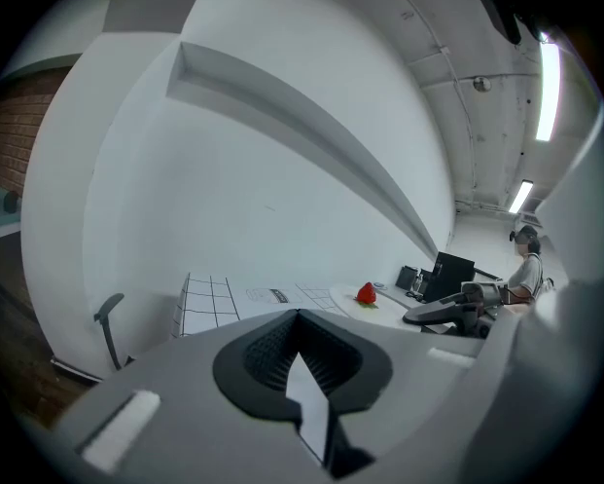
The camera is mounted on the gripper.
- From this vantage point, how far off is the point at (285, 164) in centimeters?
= 58.9
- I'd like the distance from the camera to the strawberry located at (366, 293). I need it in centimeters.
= 22.1
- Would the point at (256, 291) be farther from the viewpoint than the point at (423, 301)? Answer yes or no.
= no
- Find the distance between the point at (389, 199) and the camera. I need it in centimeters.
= 104.2
